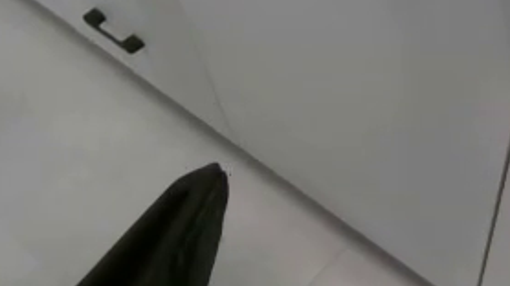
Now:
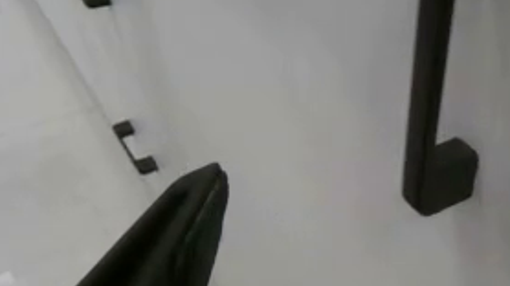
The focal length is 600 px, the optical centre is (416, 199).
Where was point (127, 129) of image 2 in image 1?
[98, 16]
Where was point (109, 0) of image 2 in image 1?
out of view
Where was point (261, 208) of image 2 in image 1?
[287, 24]
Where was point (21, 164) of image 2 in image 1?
out of view
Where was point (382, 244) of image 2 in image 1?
out of view
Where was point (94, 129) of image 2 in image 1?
[40, 39]
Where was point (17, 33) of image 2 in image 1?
out of view
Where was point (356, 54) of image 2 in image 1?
out of view
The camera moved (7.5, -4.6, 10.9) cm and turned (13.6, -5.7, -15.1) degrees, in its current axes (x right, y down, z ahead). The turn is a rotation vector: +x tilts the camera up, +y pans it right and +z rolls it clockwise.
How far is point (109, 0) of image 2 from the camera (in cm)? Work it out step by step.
Same point in image 1: out of view, so can't triangulate
Estimated depth ≈ 55.6 cm
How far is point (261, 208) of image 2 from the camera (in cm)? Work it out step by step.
Same point in image 1: (287, 24)
Lens distortion: small
Without the rotation = (287, 24) rotated by (-13.6, 5.7, 15.1) degrees = (381, 153)
Parallax in x = 381 - 261 = 120 px
Pixels from centre = 381 - 416 = -35 px
Depth = (focal length · move right - pixels from centre · move ahead) / parallax = (600 · 7.5 - (-35) · 10.9) / 120 = (4500 - (-381.5)) / 120 = 4881.5 / 120 = 40.7 cm
